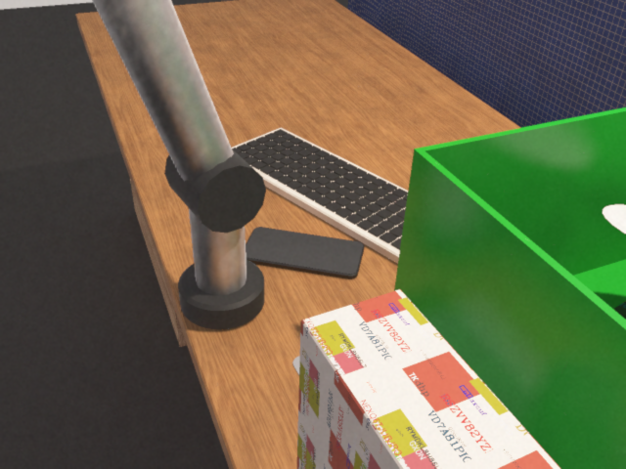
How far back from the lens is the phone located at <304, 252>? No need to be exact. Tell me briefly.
The depth is 785 millimetres.
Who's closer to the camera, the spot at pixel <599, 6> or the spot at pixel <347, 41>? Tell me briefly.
Pretty sure it's the spot at pixel <599, 6>.
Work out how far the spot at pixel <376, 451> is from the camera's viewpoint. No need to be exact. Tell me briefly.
Around 242 millimetres.
